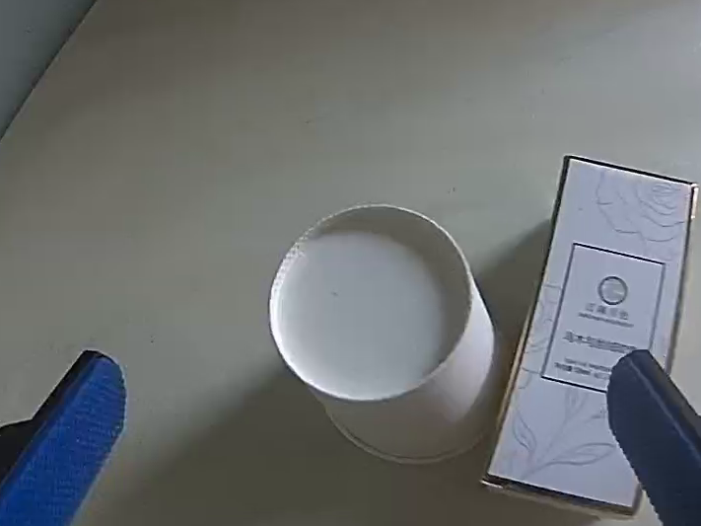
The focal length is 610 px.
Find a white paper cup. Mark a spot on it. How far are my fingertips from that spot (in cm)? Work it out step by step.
Where the fingertips would meet: pixel (363, 364), depth: about 13.1 cm
White paper cup: pixel (377, 307), depth: about 15.7 cm
Forward = object depth - fingertip depth = 15.7 - 13.1 = 2.6 cm
Right of the fingertips: about 0.3 cm
Down from the fingertips: about -0.8 cm
Straight-line distance = sqrt(forward^2 + right^2 + down^2) = sqrt(2.6^2 + 0.3^2 + (-0.8)^2) = 2.7 cm
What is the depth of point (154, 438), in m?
0.233
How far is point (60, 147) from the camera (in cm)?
31.9
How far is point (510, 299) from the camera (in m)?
0.233
